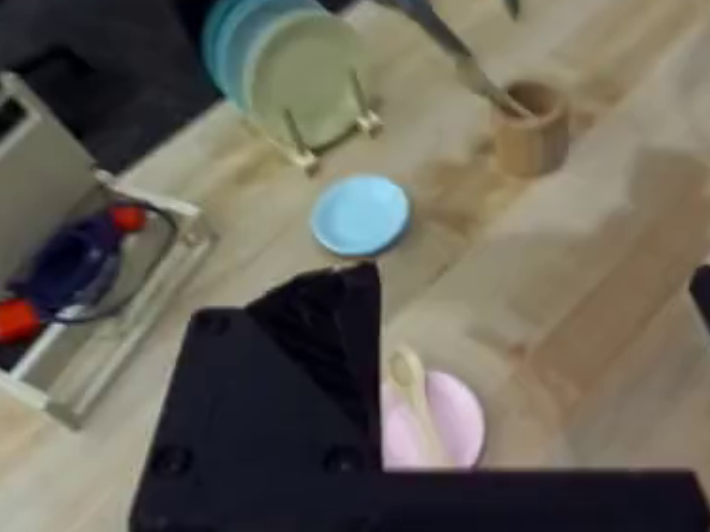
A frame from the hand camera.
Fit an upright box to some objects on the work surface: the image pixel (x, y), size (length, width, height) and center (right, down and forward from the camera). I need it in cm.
1. wooden cup: [537, 144], [5.6, 5.5, 5.6], [14.2, -10.7, 53.6] cm

